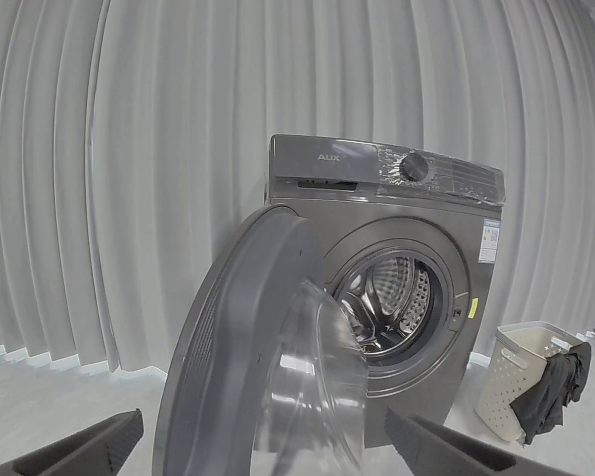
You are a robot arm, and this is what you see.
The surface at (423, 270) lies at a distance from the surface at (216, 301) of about 618 mm.
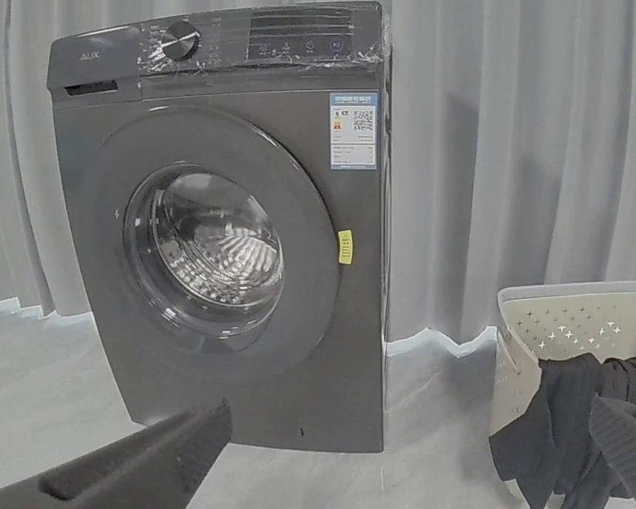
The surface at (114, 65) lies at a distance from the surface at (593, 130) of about 1097 mm.
